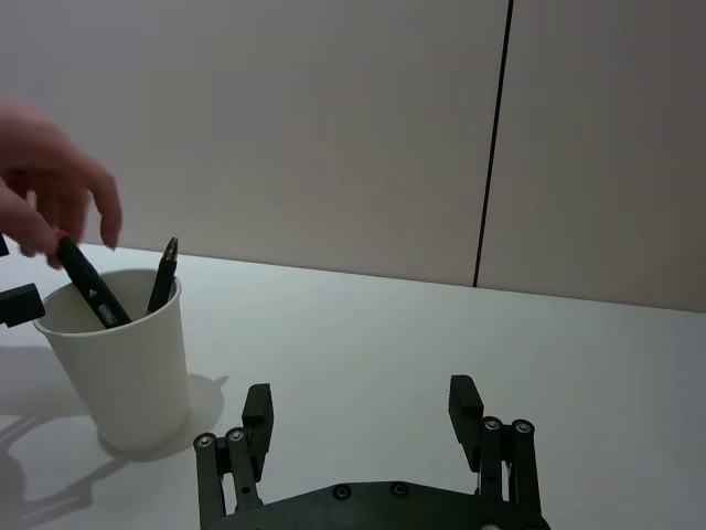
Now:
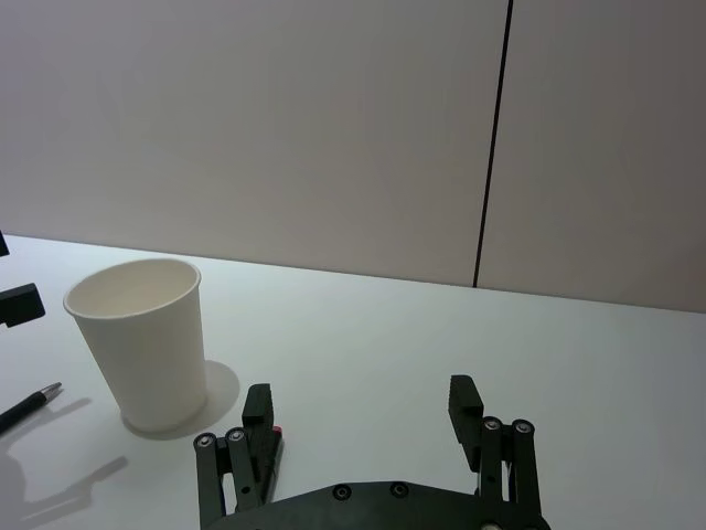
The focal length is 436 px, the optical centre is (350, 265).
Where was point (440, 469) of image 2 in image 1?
[440, 469]
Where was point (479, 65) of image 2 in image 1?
[478, 65]
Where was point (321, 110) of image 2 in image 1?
[321, 111]
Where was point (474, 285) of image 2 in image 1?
[475, 284]
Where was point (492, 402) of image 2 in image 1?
[492, 402]
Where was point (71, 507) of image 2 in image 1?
[70, 507]
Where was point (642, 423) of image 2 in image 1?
[642, 423]
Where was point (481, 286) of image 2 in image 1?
[481, 286]
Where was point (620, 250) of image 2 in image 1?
[620, 250]
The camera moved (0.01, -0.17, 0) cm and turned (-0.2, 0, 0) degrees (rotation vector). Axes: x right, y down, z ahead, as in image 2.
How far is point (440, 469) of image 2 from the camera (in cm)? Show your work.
Match in image 1: (440, 469)
Lens distortion: small
Corrected for the turn = (440, 469) rotated by (0.2, 0, 0) degrees = (440, 467)
Disparity in y = 467 - 469 = -2 px, too small to triangulate
Estimated depth ≈ 31.3 cm
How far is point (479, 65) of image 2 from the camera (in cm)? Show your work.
Match in image 1: (478, 65)
Lens distortion: small
Corrected for the turn = (478, 65) rotated by (0.2, 0, 0) degrees = (478, 63)
Disparity in y = 63 - 65 = -2 px, too small to triangulate
Estimated depth ≈ 41.2 cm
